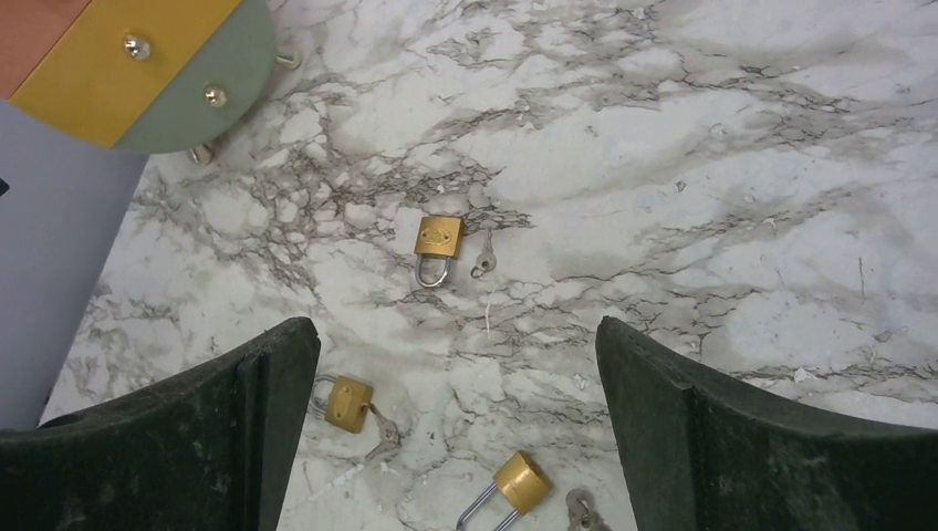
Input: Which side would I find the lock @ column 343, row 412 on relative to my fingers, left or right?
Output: left
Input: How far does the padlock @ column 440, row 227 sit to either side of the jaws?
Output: 1.9 cm to the left
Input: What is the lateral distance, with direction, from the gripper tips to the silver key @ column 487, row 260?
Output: 1.7 cm to the right
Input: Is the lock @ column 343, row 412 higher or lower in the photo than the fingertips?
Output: lower
